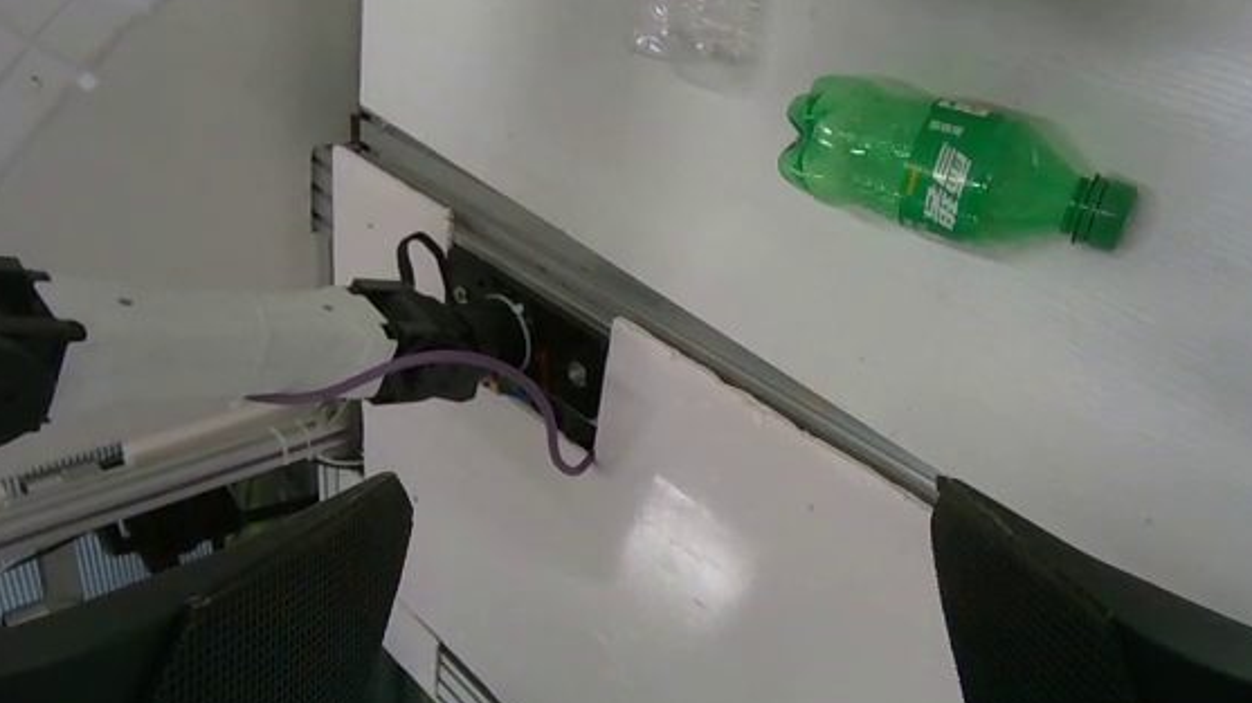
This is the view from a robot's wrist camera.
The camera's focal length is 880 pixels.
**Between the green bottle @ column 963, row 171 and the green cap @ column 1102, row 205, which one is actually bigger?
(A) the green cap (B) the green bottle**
B

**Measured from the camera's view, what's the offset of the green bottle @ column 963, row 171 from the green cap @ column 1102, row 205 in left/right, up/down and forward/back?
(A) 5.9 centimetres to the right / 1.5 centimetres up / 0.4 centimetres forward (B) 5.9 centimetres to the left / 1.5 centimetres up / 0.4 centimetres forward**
B

